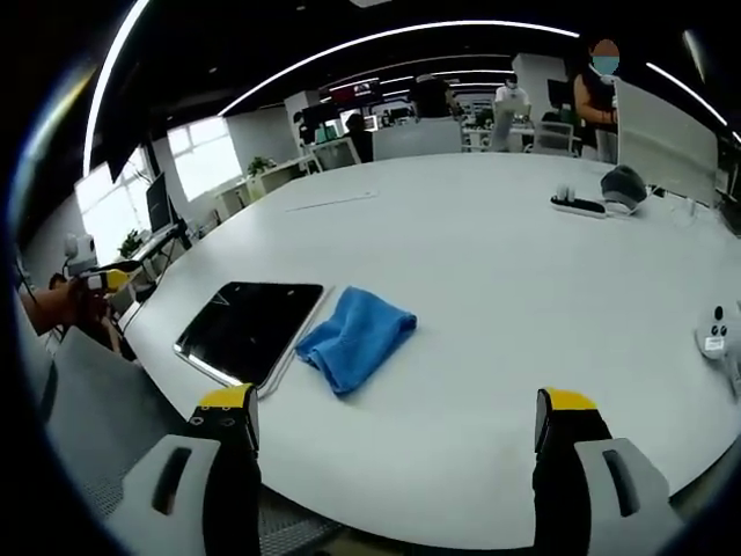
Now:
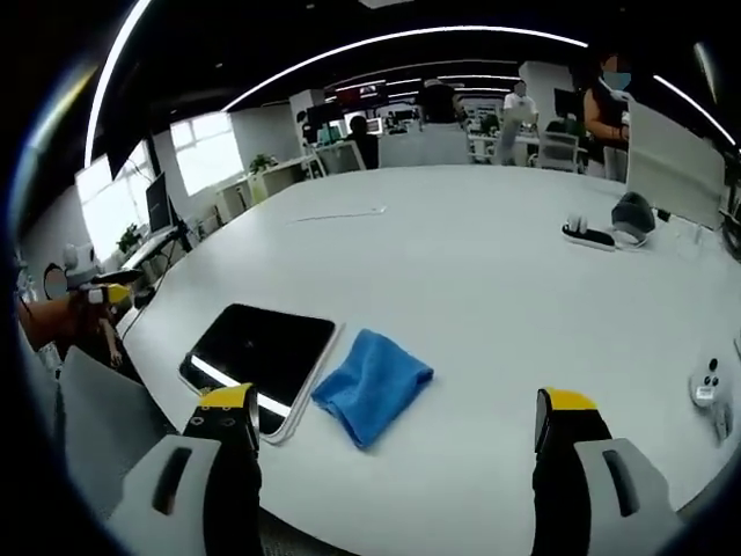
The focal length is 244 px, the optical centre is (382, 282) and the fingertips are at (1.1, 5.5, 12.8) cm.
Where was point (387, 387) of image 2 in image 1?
[369, 334]
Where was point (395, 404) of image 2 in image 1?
[377, 350]
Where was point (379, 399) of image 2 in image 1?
[360, 344]
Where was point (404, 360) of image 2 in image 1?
[388, 310]
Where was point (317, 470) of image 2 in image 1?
[297, 424]
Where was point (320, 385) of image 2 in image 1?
[304, 338]
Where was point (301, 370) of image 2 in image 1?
[288, 329]
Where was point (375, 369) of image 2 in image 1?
[359, 317]
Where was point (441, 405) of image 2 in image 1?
[427, 355]
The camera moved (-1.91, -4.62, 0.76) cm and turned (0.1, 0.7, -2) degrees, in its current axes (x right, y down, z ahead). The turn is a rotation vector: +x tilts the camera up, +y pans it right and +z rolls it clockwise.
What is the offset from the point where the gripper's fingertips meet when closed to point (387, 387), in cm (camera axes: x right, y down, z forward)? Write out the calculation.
Same point in image 1: (369, 334)
Lens distortion: too large to triangulate
Depth by eye ~ 19.8 cm
Right of the camera ~ 0.4 cm
Down from the camera ~ 9.1 cm
Offset = (right, down, depth) - fingertips = (0.4, 9.1, 19.8) - (1.1, 5.5, 12.8) = (-0.7, 3.6, 7.0) cm
If I closed now, would that point be between the fingertips? no
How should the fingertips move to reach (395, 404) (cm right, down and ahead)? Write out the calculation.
Same point in image 1: (377, 350)
Lens distortion: too large to triangulate
Depth by eye ~ 18.6 cm
Right of the camera ~ 1.1 cm
Down from the camera ~ 10.3 cm
Offset = (right, down, depth) - fingertips = (1.1, 10.3, 18.6) - (1.1, 5.5, 12.8) = (0.0, 4.8, 5.8) cm
If I closed now, would that point be between the fingertips? no
